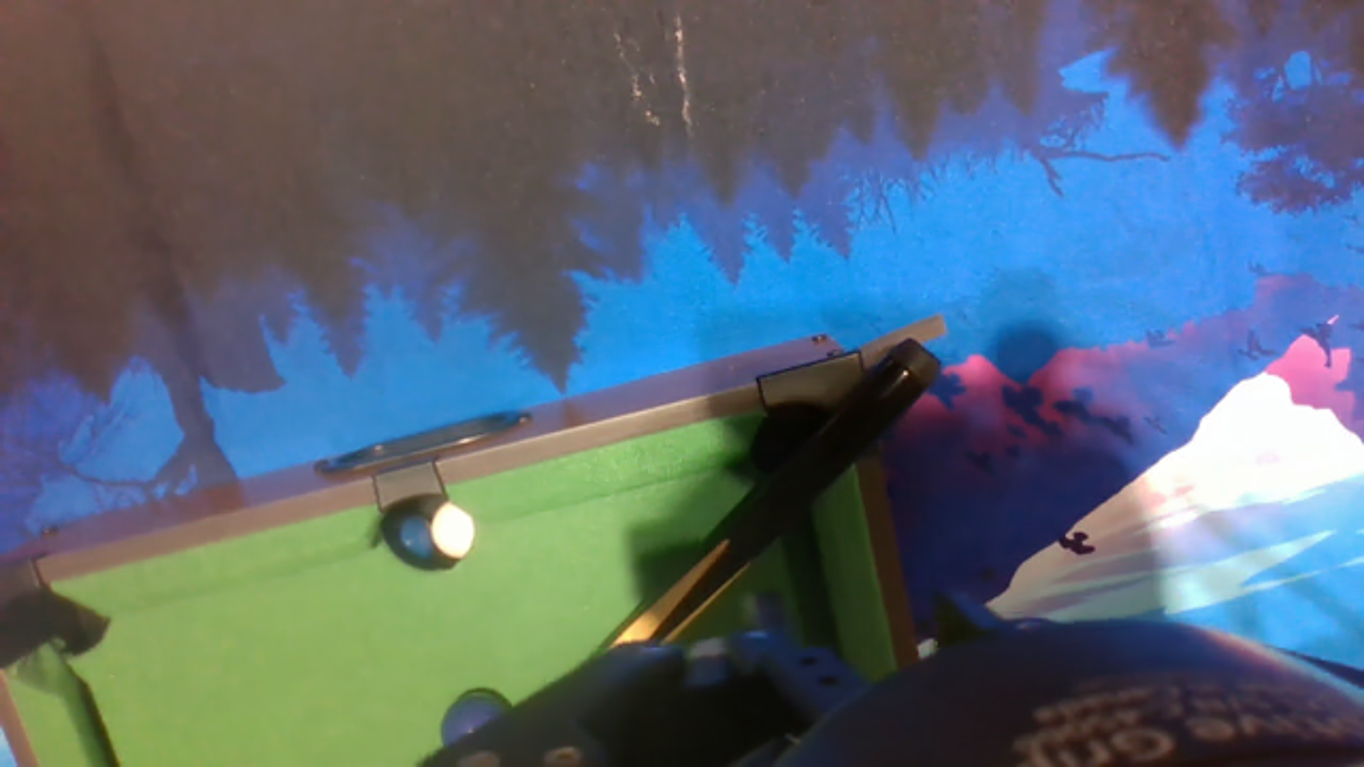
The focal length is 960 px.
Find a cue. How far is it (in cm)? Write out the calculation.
Pixel: (898, 382)
Opposite edges: (756, 485), (794, 523)
Span in the image = sqrt((794 - 756)^2 + (523 - 485)^2) = 54 px
Actual span ≈ 1.9 cm
Distance = focal length * actual span / span in the image = 960 * 1.9 / 54 = 33.8 cm
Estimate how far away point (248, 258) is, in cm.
40.7
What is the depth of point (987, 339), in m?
0.419
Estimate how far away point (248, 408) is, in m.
0.419
